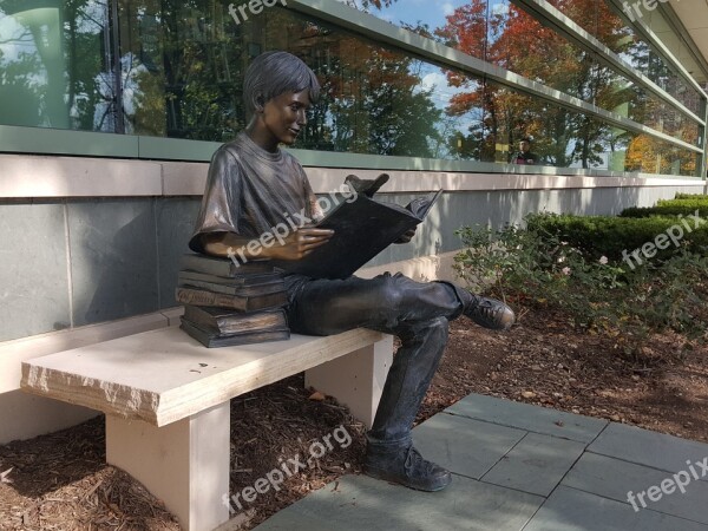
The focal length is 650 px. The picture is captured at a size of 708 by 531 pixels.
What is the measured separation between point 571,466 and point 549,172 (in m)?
7.16

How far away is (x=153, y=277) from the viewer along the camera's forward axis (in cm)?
357

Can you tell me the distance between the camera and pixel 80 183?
3088mm

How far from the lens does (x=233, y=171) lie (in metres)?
2.86

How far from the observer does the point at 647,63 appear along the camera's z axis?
14.7 m

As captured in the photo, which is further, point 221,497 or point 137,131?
point 137,131

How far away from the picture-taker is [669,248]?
26.5 feet

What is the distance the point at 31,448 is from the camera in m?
2.90

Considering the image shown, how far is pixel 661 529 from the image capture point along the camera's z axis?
2.75m

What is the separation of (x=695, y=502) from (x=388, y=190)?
352 centimetres

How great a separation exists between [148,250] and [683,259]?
4.95m

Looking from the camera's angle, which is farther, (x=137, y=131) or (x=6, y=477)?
(x=137, y=131)

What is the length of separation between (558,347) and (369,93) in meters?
2.73

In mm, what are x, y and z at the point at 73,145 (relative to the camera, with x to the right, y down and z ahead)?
(-1366, -584, 3100)

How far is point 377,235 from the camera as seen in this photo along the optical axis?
2.90 m

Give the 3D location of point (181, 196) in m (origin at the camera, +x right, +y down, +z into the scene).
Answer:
(-1.00, -0.40, 3.70)

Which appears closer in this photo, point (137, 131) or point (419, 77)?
point (137, 131)

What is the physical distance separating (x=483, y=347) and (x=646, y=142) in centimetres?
1228

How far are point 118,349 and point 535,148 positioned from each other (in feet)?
25.7

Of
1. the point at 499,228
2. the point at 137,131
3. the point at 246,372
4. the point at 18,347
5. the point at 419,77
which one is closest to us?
the point at 246,372

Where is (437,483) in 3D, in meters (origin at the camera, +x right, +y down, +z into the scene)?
(0.38, 0.99, 2.98)

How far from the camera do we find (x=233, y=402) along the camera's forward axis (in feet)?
11.3

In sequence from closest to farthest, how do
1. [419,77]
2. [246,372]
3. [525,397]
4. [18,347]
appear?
[246,372] < [18,347] < [525,397] < [419,77]
